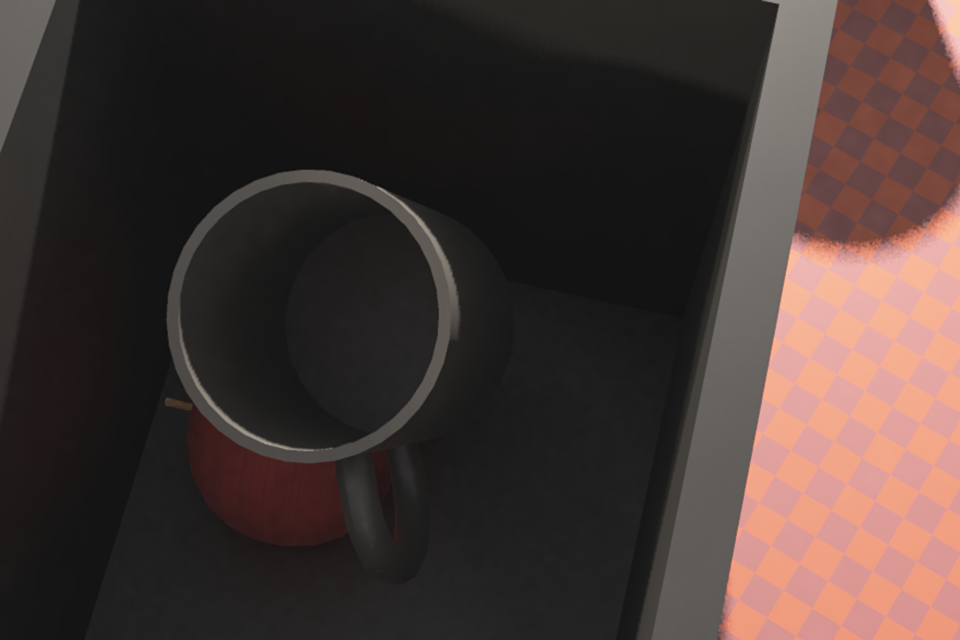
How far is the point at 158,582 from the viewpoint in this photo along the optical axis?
613mm

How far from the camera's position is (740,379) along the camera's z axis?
411mm

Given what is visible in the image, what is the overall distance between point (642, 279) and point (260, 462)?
0.496 ft

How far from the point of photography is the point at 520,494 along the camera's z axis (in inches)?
24.60

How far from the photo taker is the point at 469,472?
0.63 metres

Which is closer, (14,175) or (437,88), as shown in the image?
(14,175)

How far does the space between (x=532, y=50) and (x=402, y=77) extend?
0.05 metres

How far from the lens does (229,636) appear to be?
0.61 metres

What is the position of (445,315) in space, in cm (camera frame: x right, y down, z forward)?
(-0.9, -0.1, 44.8)

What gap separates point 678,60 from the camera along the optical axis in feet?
1.58

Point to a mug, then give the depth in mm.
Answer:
(341, 338), 553 mm

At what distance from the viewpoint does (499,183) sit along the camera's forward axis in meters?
0.58

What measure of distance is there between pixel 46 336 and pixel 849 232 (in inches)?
12.05

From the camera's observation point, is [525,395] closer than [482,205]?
No

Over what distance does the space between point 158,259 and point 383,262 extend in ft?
0.28

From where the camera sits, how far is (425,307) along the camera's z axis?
1.802ft

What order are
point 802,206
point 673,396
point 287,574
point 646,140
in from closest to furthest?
point 646,140
point 673,396
point 287,574
point 802,206

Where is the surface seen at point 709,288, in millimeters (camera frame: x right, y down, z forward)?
(61, -8, 485)
